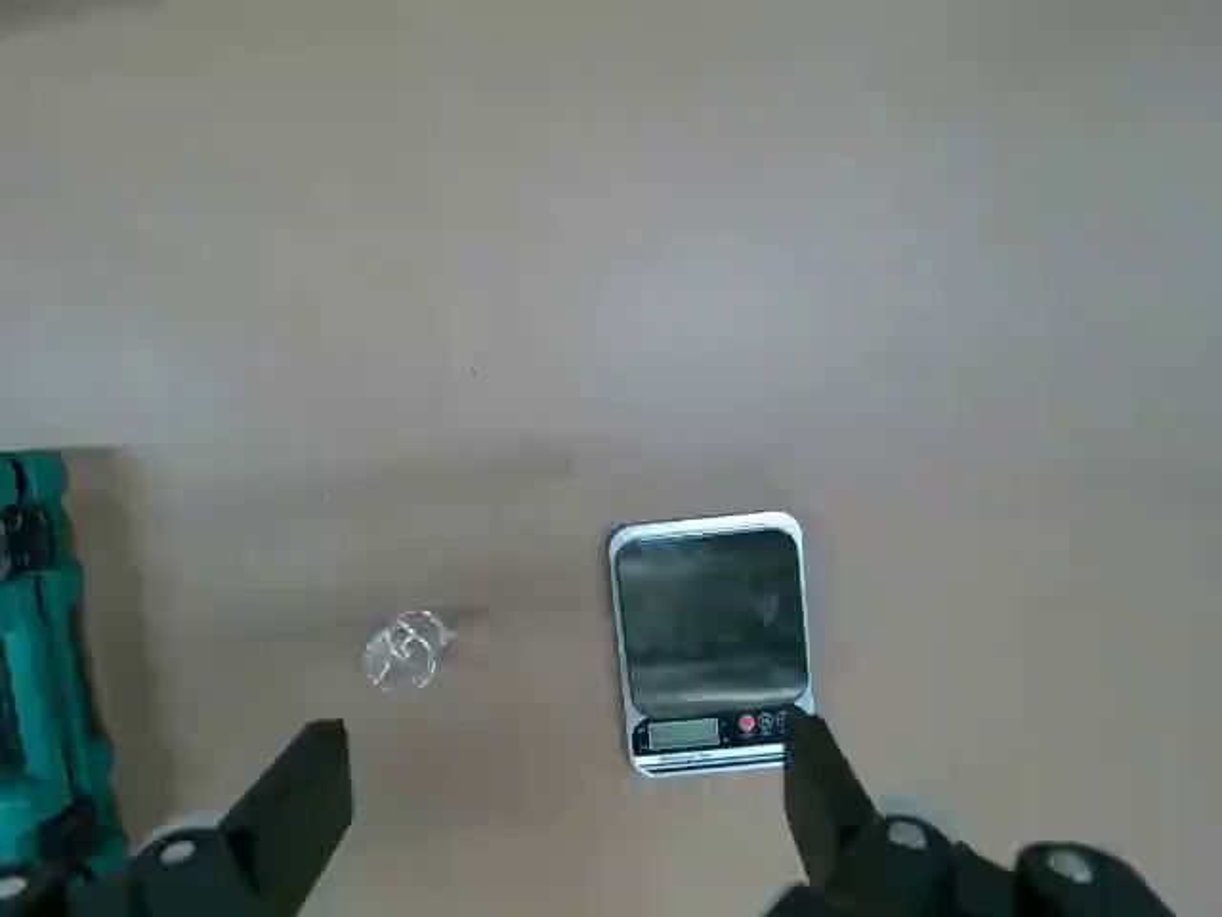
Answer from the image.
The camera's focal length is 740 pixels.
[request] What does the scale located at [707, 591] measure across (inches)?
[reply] Just about 5.7 inches.
